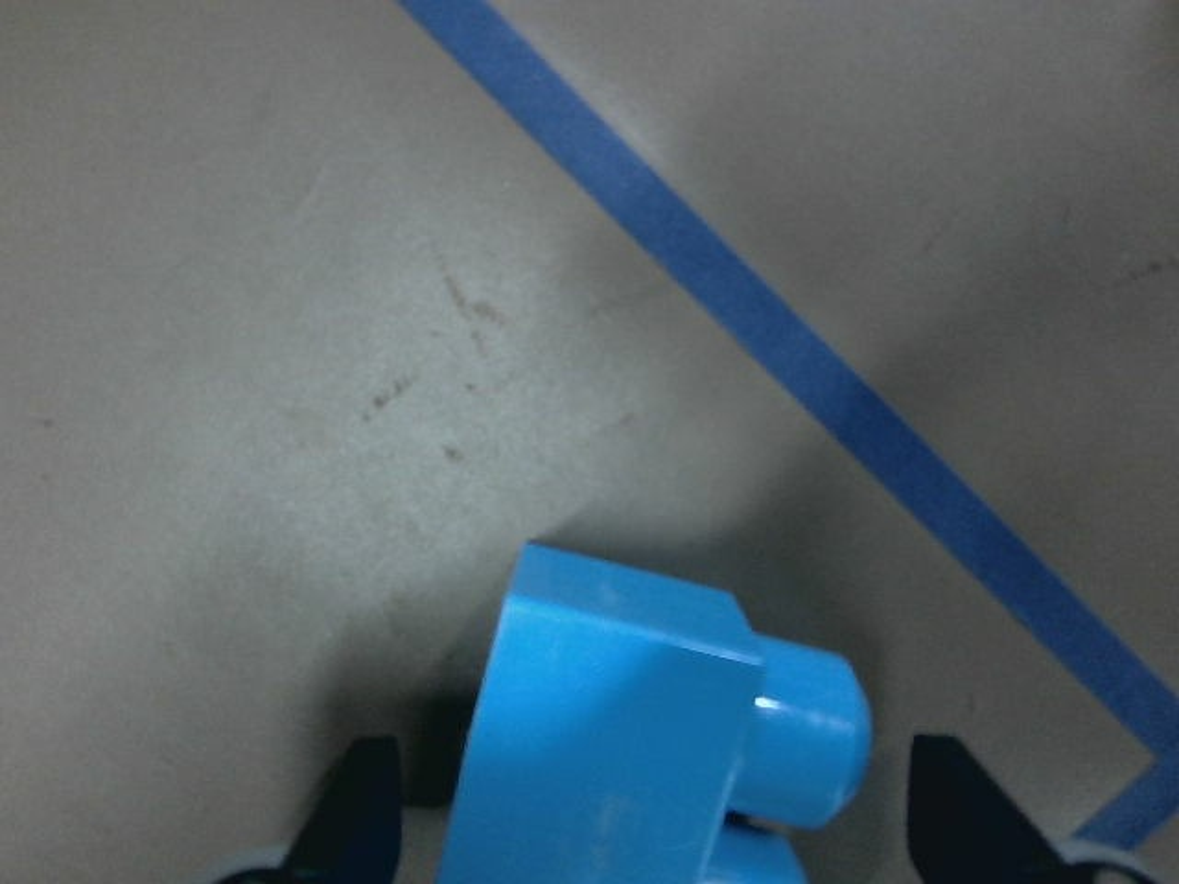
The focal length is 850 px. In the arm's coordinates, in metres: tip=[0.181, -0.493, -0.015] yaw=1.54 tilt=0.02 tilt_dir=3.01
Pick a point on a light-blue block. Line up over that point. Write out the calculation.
Light-blue block: at (640, 717)
Spot straight below the gripper: (660, 751)
Offset right in the image ≈ -0.006 m
Offset up in the image ≈ 0.023 m
Image right, in the arm's axes = (cos(yaw), sin(yaw)) = (cos(1.54), sin(1.54)) = (0.031, 1.000)
Image up, in the arm's axes = (-sin(yaw), cos(yaw)) = (-1.000, 0.031)
Move = offset right × image right + offset up × image up = -0.006 × (0.031, 1.000) + 0.023 × (-1.000, 0.031) = (-0.023, -0.005) m
Target = tip + move = (0.181, -0.493) + (-0.023, -0.005) = (0.158, -0.498) m
Length of the move = √((-0.023)² + (-0.005)²) = 0.024 m
Lined up before moving (within 0.02 m)? 0.024 ≥ 0.02, so no
